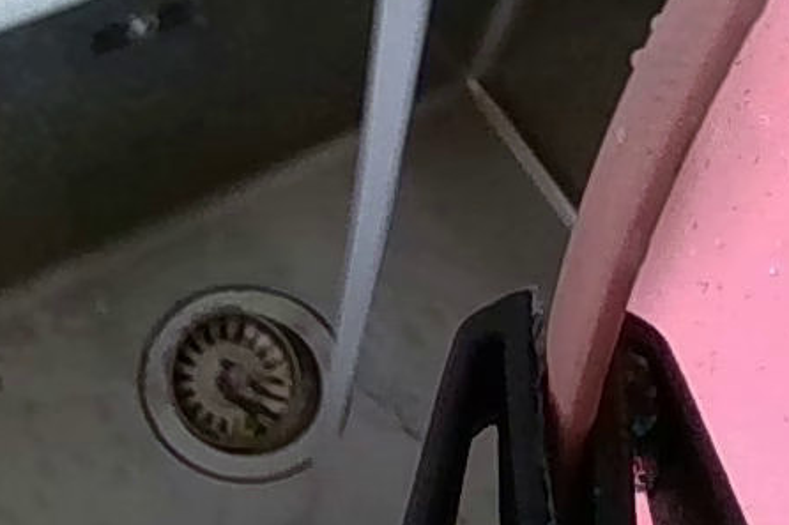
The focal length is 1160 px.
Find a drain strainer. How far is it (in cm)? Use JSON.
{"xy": [237, 347], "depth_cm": 62.2}
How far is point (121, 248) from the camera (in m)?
0.610
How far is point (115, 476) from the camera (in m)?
0.587
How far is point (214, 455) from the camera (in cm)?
60.4
